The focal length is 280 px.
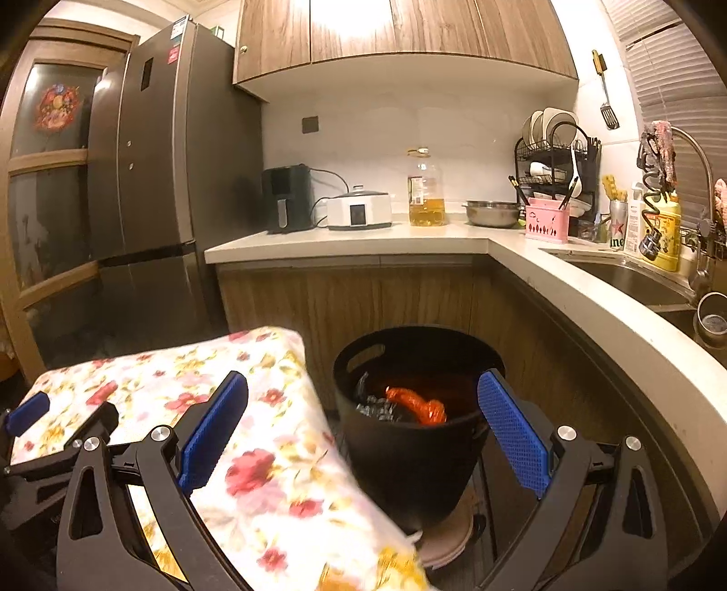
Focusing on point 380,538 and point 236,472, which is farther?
point 236,472

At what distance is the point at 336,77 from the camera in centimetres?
99.1

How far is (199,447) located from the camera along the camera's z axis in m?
0.07

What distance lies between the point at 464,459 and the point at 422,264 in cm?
64.7

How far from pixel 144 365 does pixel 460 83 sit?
1639mm

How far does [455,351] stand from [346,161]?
1168 millimetres

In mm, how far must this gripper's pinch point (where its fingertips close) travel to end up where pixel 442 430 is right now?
161

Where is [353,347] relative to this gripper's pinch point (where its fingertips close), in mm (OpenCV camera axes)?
(-13, 37, 283)

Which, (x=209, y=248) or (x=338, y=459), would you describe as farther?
(x=209, y=248)

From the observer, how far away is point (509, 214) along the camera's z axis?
3.382ft

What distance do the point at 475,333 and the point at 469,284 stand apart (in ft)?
0.57

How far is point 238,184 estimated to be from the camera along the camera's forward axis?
1.11m

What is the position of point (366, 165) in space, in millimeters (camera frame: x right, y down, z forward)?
(26, -650, 1275)

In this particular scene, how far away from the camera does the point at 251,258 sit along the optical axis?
2.965 ft

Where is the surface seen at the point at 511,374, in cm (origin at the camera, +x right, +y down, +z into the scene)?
(38.3, 19.7, 62.5)

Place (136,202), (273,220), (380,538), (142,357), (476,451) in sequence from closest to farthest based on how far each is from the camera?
(380,538) → (476,451) → (142,357) → (136,202) → (273,220)

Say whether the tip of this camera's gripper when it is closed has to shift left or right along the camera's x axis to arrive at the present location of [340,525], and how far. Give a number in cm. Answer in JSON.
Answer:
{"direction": "left", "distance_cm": 2.2}

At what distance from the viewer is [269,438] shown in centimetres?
32.2

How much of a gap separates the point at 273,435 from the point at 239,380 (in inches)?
11.04

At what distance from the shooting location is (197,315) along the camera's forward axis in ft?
2.91

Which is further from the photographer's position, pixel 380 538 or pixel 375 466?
pixel 375 466

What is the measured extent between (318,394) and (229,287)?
0.55m

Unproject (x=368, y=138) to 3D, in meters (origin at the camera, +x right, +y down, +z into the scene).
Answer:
(0.035, -0.784, 1.229)

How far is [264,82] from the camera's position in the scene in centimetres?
92.6

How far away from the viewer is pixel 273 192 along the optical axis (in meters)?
1.13

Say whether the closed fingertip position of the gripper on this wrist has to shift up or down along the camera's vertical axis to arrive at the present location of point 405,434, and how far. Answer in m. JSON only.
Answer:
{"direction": "down", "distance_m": 0.095}

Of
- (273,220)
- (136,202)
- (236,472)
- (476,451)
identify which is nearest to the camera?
(236,472)
